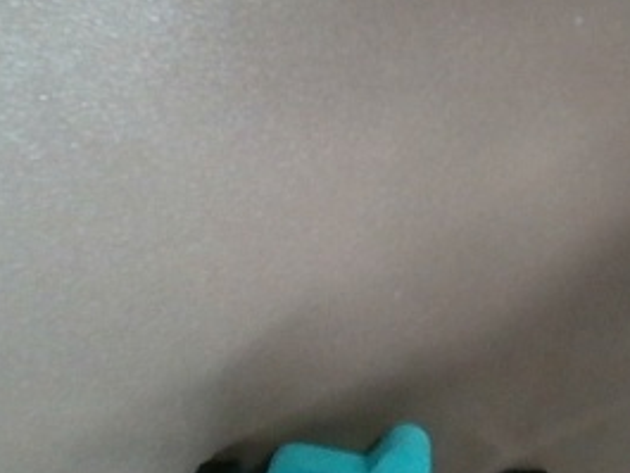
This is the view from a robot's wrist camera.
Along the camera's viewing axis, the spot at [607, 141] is 134 mm out.
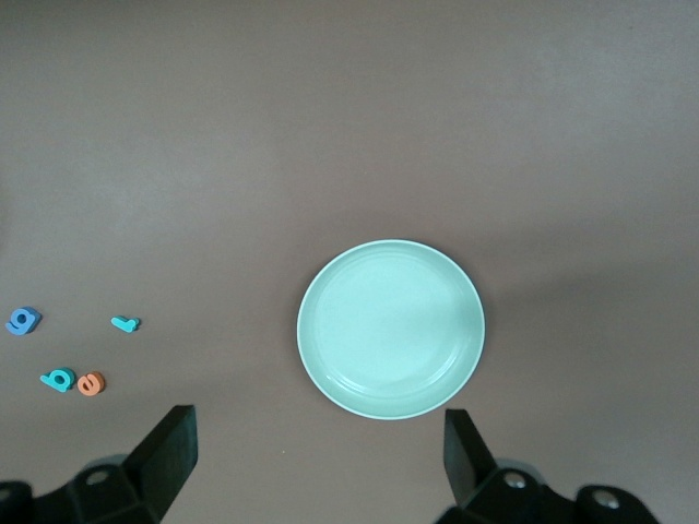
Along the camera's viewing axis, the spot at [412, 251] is 442 mm out.
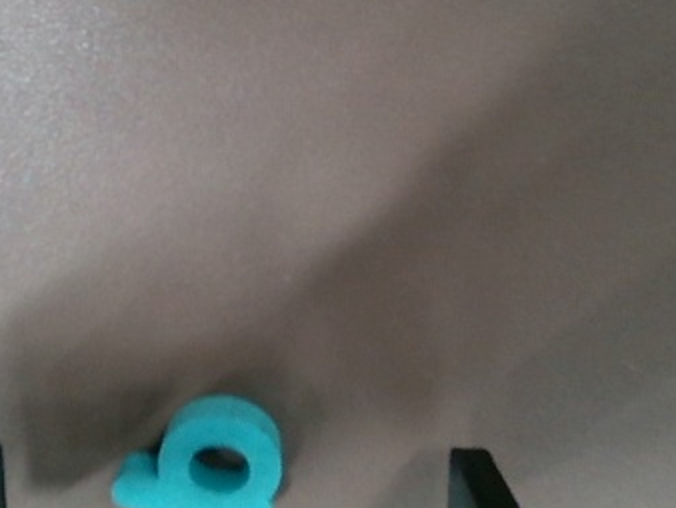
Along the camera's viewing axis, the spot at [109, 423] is 156 mm out.
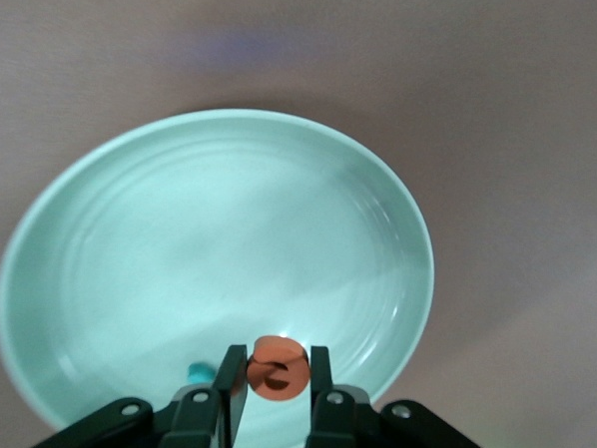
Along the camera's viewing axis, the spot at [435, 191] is 208 mm out.
